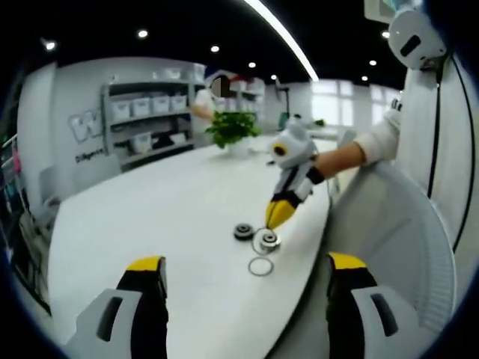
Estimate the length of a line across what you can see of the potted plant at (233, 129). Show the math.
True size ≈ 25.7 cm
Endpoints: (222, 148), (243, 113)
Apparent size = √((243 - 222)² + (148 - 113)²) = 41 px
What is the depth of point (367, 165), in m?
0.300
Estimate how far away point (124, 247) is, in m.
0.284
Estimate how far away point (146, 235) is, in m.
0.333
